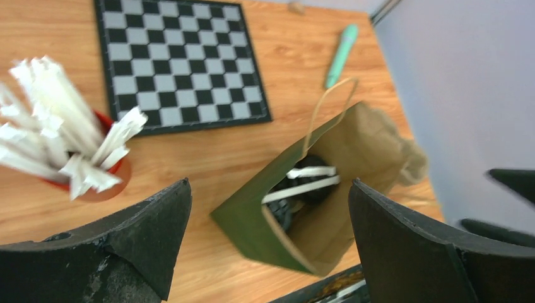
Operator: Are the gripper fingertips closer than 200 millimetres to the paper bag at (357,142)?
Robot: No
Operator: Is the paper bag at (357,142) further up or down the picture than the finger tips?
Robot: Up
